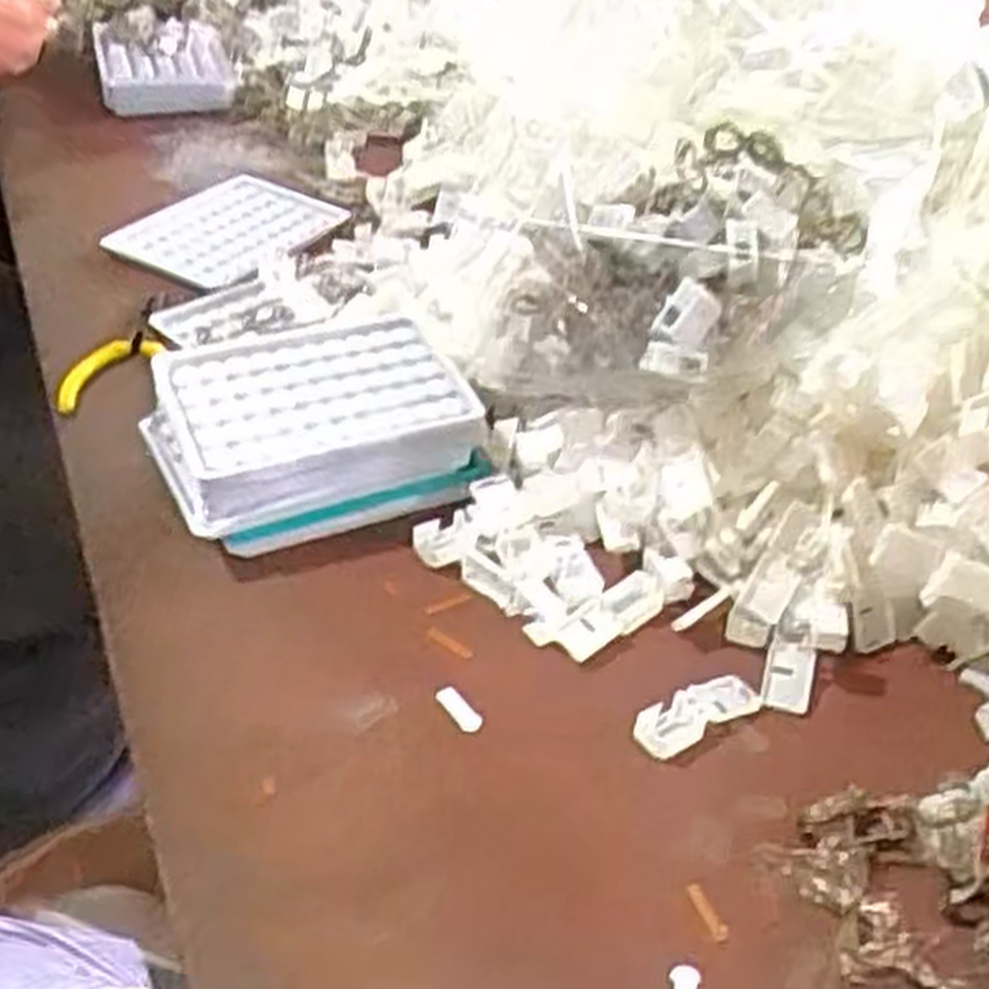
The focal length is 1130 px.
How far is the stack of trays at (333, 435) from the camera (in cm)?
53.5
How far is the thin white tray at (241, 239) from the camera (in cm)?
72.6
